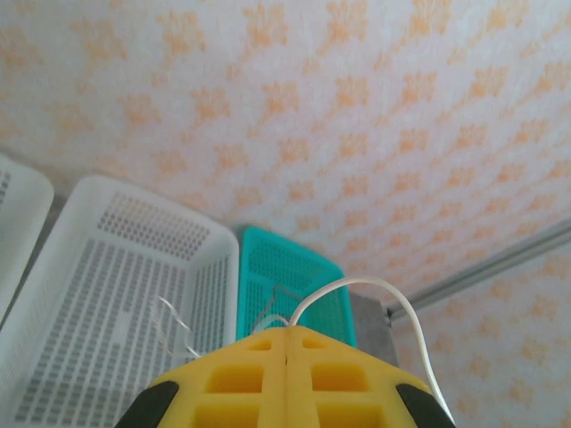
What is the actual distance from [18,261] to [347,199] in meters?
0.49

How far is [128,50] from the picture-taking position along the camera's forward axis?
1.318 feet

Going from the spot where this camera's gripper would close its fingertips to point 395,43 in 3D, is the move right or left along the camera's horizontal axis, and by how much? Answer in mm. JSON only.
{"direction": "right", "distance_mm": 137}

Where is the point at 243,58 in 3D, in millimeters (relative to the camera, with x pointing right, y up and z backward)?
(-46, 188, -421)

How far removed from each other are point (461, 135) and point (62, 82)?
1.845ft

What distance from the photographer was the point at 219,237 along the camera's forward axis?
60.9 cm

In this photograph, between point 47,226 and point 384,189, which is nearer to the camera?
point 47,226

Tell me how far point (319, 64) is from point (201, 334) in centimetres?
42.0

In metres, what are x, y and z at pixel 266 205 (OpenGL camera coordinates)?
(-0.027, 0.017, -0.635)

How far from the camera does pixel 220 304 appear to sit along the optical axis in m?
0.54

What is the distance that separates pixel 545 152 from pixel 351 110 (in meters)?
0.36

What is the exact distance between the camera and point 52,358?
436mm

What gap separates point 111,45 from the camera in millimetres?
396

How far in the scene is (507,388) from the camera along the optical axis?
0.76 meters

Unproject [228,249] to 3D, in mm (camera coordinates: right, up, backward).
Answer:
(-89, -59, -601)

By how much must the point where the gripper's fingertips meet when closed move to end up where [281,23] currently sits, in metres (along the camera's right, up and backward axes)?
(-0.001, 0.250, -0.300)

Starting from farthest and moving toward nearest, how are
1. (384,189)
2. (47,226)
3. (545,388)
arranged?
(545,388) → (384,189) → (47,226)

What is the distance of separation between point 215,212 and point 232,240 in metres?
0.07

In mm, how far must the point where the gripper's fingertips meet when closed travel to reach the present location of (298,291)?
705

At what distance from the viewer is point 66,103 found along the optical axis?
0.45 m

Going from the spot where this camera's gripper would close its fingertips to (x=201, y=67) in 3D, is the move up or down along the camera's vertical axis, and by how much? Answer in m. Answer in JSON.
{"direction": "up", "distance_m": 0.214}

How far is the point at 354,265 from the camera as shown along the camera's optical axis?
0.83m

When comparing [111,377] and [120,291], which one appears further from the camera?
[120,291]

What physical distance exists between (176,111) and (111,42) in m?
0.11

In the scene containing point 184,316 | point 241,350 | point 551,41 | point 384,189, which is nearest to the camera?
point 241,350

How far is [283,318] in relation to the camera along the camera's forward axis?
70.8 centimetres

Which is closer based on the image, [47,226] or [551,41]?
[551,41]
